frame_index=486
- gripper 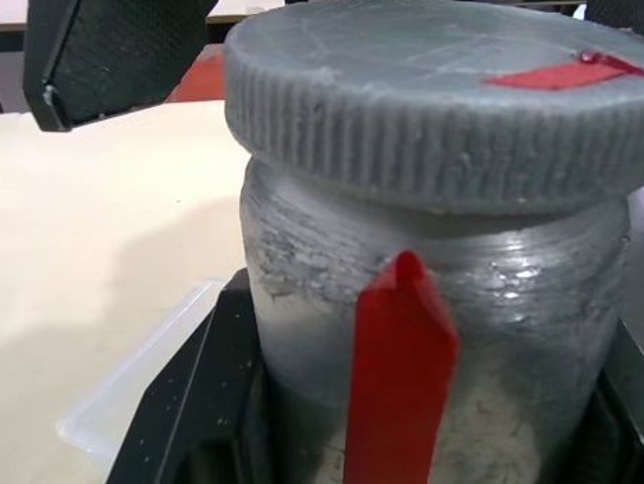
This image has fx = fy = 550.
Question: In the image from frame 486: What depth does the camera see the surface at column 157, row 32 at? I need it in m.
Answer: 0.080

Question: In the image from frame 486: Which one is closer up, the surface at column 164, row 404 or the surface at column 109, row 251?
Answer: surface at column 164, row 404

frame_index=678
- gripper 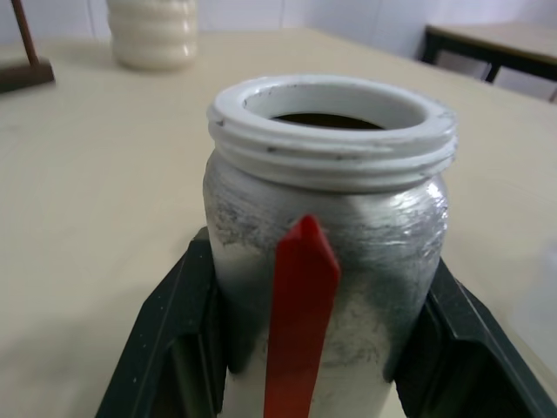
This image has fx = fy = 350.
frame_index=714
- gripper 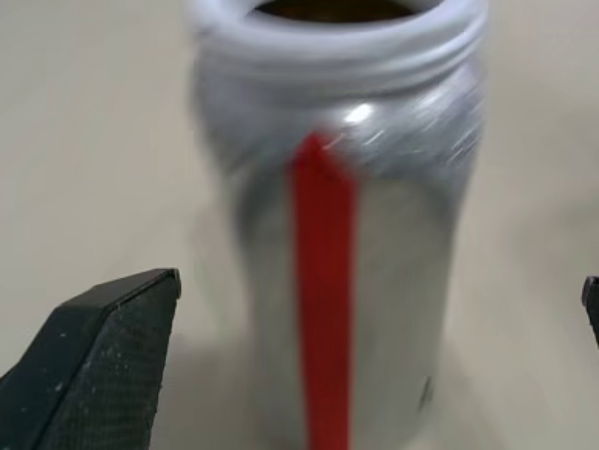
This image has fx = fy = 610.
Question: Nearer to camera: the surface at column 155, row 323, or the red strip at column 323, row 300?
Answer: surface at column 155, row 323

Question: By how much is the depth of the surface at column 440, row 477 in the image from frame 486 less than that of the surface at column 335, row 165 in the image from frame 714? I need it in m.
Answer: 0.036

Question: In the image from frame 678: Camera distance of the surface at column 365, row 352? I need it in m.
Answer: 0.062

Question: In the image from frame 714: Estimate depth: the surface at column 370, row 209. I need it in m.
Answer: 0.102

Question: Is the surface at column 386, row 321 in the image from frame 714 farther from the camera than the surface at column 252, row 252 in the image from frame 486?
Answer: yes

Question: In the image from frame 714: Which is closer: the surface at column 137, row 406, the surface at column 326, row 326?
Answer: surface at column 137, row 406

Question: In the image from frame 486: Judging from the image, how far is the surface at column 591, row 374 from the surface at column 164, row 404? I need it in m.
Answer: 0.048

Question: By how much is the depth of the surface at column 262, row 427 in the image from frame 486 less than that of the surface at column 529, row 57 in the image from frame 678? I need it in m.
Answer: 0.856

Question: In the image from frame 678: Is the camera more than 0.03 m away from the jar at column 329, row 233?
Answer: yes

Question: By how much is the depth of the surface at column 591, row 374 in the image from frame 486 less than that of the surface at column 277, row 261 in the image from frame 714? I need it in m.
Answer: 0.055

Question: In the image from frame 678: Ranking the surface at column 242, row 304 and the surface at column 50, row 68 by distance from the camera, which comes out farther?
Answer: surface at column 50, row 68

